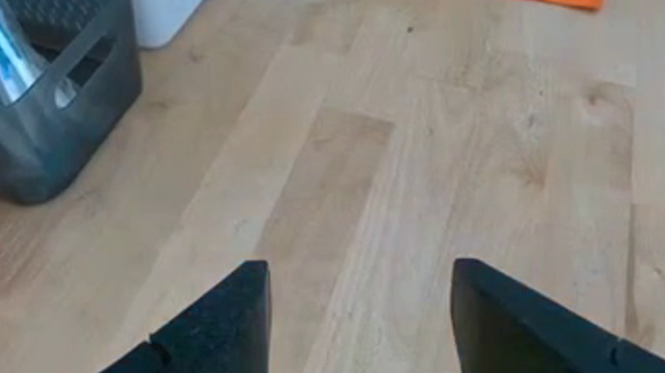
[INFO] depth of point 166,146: 38.0 cm
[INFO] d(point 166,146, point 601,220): 25.3 cm
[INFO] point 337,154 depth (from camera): 37.7 cm
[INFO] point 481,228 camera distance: 34.5 cm
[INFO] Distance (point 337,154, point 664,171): 18.8 cm
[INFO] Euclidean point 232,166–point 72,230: 9.6 cm
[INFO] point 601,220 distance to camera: 35.0 cm
